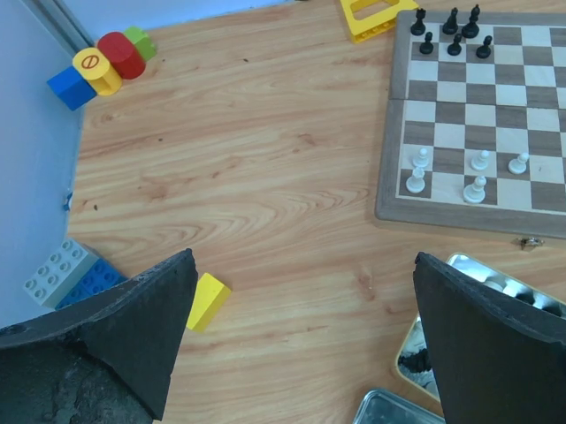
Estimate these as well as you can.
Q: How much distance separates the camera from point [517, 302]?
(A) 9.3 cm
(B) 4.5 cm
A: A
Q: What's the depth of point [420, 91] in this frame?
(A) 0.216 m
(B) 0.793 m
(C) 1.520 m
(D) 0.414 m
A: D
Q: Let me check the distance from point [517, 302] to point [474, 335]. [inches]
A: 0.6 in
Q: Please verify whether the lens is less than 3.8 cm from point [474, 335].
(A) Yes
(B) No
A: B
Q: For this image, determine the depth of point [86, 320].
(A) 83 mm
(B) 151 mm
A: A
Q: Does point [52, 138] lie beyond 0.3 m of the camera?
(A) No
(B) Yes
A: B
